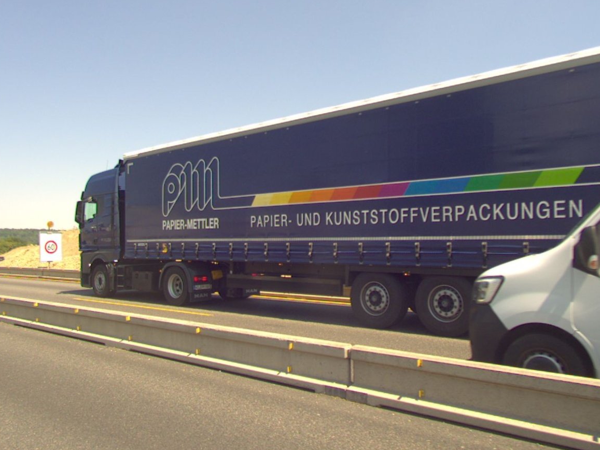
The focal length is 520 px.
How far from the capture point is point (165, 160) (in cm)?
1302

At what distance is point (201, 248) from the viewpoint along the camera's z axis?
1208 centimetres

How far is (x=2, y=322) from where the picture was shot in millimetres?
9992

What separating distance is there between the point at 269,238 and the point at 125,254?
5375 mm

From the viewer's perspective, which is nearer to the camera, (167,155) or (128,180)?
(167,155)

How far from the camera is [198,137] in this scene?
12.2 metres

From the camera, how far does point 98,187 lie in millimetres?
15379

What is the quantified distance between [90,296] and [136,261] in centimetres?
293

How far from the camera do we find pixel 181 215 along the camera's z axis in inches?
495

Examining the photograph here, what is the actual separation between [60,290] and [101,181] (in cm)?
555

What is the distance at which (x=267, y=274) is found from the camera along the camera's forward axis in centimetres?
1139

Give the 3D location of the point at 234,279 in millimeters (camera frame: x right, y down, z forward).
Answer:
(-1556, 1256, 12132)

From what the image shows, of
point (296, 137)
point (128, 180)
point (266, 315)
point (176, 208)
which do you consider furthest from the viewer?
point (128, 180)

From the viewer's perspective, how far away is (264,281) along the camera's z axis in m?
13.2

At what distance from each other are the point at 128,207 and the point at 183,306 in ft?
10.9

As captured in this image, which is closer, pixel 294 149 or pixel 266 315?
pixel 294 149

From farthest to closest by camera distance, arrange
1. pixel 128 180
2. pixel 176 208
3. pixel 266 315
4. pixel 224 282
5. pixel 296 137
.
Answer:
pixel 128 180
pixel 176 208
pixel 224 282
pixel 266 315
pixel 296 137

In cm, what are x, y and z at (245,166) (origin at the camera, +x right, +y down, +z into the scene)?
(-120, -125, 1123)

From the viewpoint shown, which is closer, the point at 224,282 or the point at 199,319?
the point at 199,319

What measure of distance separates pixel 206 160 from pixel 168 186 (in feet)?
5.05

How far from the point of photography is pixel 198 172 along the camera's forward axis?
40.0ft

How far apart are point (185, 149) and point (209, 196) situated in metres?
1.41

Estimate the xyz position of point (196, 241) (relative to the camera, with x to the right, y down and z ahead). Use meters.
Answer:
(-2.48, 0.38, 12.19)
